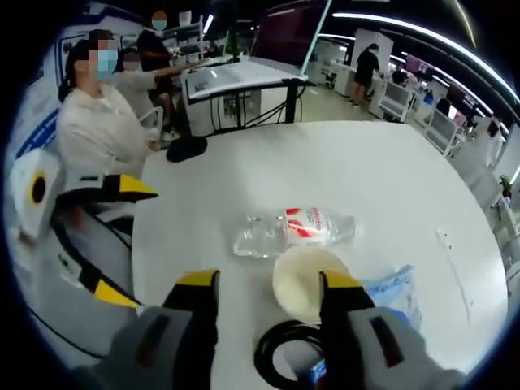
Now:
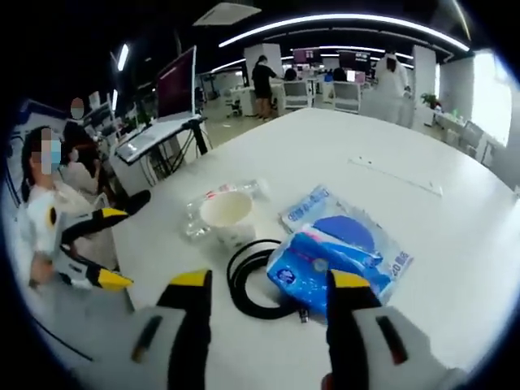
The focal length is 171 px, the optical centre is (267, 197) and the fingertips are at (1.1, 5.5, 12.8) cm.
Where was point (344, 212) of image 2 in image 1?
[407, 309]
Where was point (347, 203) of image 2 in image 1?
[416, 300]
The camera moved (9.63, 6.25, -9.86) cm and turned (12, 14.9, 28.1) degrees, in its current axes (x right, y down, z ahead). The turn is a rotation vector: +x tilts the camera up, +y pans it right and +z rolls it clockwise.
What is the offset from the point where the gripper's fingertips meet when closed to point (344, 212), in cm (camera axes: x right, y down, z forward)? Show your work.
Match in image 1: (407, 309)
Lens distortion: too large to triangulate
Depth ≈ 26.9 cm
Right of the camera ≈ 13.0 cm
Down from the camera ≈ 2.6 cm
From the fingertips = (right, down, depth) - fingertips = (13.0, 2.6, 26.9) - (1.1, 5.5, 12.8) = (11.9, -2.9, 14.1) cm
If I closed now, would that point be between the fingertips? no
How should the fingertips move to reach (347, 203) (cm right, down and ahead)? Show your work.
Match in image 1: (416, 300)
Lens distortion: too large to triangulate
Depth ≈ 28.0 cm
Right of the camera ≈ 14.2 cm
Down from the camera ≈ 1.1 cm
From the fingertips = (right, down, depth) - fingertips = (14.2, 1.1, 28.0) - (1.1, 5.5, 12.8) = (13.1, -4.4, 15.2) cm
If I closed now, would that point be between the fingertips? no
